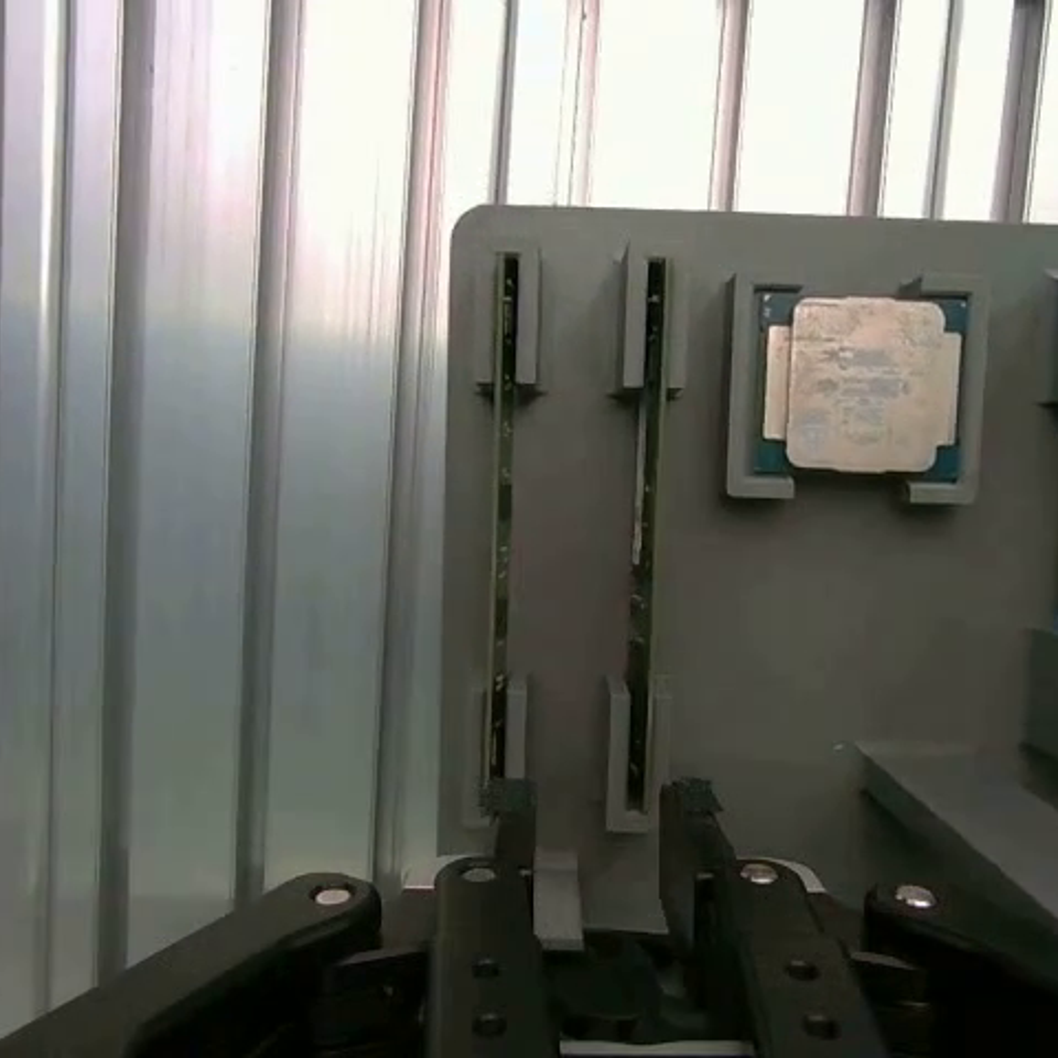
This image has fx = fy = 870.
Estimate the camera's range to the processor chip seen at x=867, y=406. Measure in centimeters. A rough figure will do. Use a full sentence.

Looking through the camera, the processor chip seen at x=867, y=406 is about 22 centimeters away.

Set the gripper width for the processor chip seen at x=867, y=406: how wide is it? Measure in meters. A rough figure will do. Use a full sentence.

A grasp on the processor chip seen at x=867, y=406 requires a jaw opening of about 0.05 meters.

